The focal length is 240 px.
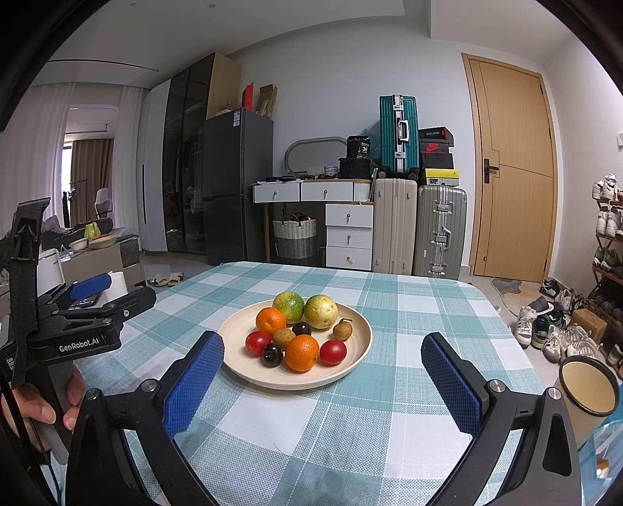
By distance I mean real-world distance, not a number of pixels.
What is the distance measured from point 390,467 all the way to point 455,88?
2.340m

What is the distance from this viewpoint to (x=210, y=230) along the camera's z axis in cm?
193.2

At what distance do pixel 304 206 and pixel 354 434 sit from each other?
1922 mm

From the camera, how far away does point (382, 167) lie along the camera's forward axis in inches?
58.92

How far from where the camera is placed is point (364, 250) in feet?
5.364

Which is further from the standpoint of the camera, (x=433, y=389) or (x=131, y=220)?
(x=131, y=220)

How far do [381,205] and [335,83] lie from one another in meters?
1.259

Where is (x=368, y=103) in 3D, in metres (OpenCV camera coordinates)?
(0.385, -1.387, 1.622)

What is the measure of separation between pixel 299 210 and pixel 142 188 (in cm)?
187.0

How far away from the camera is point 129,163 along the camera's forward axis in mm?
1839

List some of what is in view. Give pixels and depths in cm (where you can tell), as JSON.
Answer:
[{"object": "checked table", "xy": [421, 308], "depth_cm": 36.5}, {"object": "cream plate", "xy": [356, 350]}]

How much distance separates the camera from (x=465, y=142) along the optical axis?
148.4 cm

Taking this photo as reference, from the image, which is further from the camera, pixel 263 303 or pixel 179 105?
pixel 179 105

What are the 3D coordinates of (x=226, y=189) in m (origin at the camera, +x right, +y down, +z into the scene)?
(-0.786, -0.646, 1.756)

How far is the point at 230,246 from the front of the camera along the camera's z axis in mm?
1901

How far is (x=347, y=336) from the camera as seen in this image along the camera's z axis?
282mm

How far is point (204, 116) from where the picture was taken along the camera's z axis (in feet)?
5.288

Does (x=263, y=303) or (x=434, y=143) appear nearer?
(x=263, y=303)
